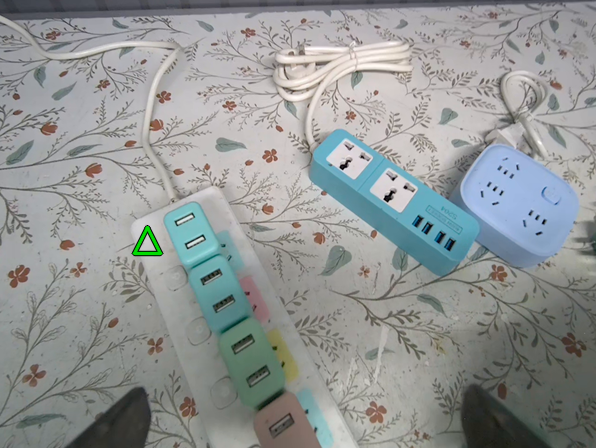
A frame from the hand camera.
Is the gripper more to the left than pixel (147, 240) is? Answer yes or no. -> no
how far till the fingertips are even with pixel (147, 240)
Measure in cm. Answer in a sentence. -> The approach depth from the fingertips to pixel (147, 240) is about 16 cm.
